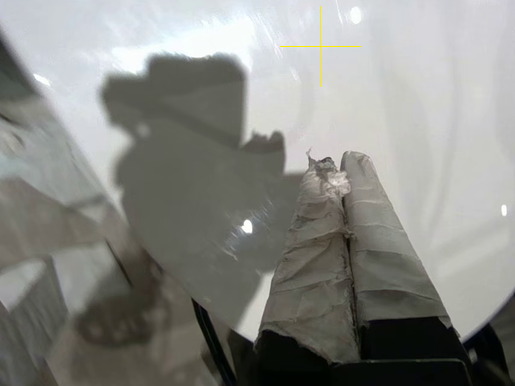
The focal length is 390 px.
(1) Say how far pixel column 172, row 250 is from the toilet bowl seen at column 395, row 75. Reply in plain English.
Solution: Straight-line distance, pixel column 172, row 250 to the toilet bowl seen at column 395, row 75: 18.8 cm.
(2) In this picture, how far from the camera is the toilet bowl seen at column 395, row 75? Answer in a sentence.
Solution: From the lens, the toilet bowl seen at column 395, row 75 is about 25.6 cm away.
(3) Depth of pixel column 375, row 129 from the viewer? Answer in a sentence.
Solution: Pixel column 375, row 129 lies at roughly 26.6 cm from the camera.
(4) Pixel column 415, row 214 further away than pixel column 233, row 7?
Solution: Yes.
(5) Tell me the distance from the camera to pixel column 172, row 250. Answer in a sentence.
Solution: Measured from the camera, pixel column 172, row 250 is 26.0 cm away.
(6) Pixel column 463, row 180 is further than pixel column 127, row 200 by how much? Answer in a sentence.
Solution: From the camera, pixel column 463, row 180 is more distant than pixel column 127, row 200 by 3.9 cm.
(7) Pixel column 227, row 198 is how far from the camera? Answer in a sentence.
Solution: Pixel column 227, row 198 lies at roughly 26.0 cm from the camera.
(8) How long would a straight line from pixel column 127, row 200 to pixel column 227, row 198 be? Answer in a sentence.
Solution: The distance from pixel column 127, row 200 to pixel column 227, row 198 is 6.1 cm.
